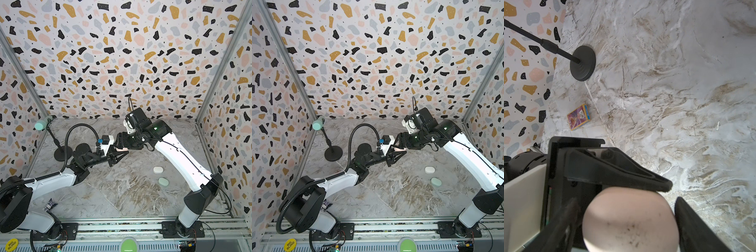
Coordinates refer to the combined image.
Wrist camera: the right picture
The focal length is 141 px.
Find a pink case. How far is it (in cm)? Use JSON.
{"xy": [630, 223], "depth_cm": 7.6}
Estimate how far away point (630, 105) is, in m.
0.417
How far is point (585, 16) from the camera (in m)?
0.514
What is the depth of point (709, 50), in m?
0.322
